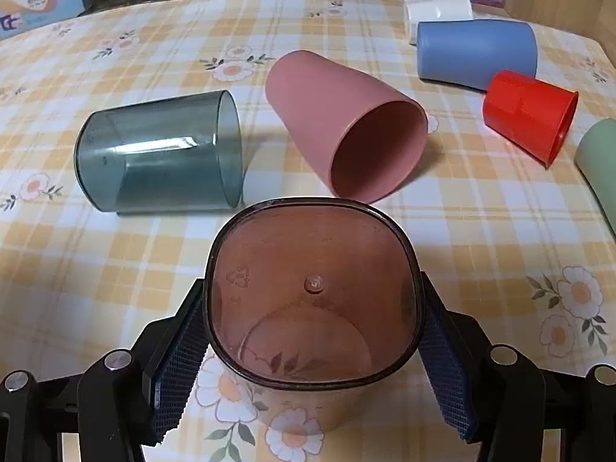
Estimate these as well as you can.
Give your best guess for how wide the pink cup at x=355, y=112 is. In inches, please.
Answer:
About 2.5 in across.
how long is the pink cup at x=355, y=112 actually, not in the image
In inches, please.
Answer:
I'd put the pink cup at x=355, y=112 at 4.6 in.
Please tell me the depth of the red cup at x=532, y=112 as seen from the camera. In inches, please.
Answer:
It's about 9.1 in away.
